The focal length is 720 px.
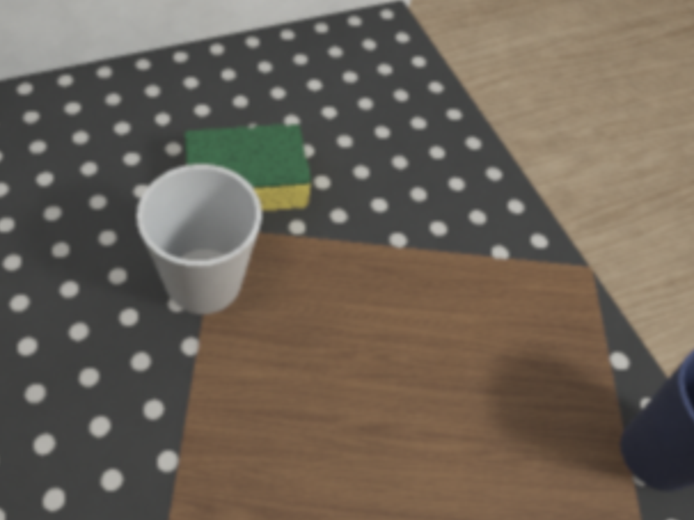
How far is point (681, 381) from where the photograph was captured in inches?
19.50

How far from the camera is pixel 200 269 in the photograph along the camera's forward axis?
20.18 inches

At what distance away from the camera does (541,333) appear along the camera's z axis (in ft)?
2.077

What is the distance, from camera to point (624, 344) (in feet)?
2.099

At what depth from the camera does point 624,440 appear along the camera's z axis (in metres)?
0.583

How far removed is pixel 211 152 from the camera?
0.639 metres

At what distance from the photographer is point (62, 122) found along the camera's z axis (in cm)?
68.5

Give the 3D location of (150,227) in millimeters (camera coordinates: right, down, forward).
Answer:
(-153, -25, 545)

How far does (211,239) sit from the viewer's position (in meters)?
0.615

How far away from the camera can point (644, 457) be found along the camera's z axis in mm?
554
